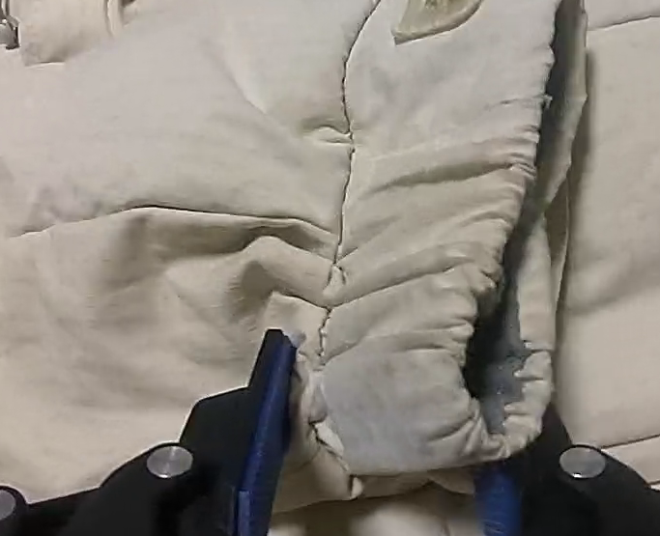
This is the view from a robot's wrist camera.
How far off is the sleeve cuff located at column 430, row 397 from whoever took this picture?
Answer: 0.087 m.
